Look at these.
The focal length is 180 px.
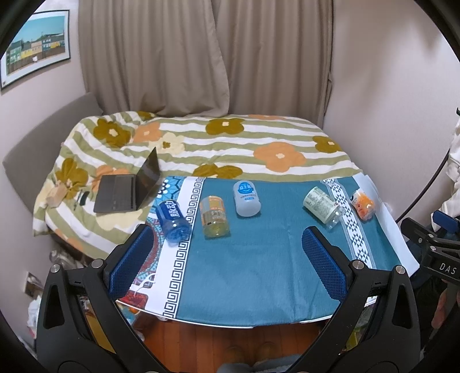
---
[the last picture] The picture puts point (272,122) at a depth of 124.5 cm.
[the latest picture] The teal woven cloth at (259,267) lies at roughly 33.2 cm from the camera.
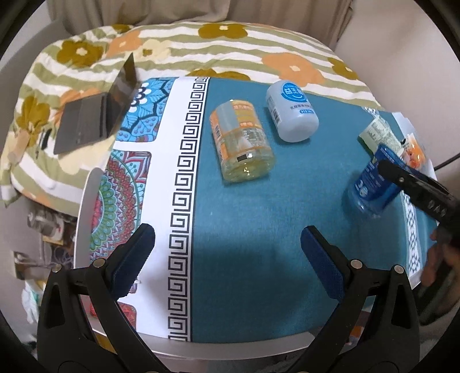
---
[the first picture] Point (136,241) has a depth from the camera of 8.6 cm.
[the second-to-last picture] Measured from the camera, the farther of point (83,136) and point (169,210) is point (83,136).
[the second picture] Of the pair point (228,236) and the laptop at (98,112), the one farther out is the laptop at (98,112).
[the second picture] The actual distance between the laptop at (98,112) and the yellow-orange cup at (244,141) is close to 61.2 cm.
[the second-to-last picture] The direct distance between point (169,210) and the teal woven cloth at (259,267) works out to 22.8 cm.
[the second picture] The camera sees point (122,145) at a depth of 21.8 cm.
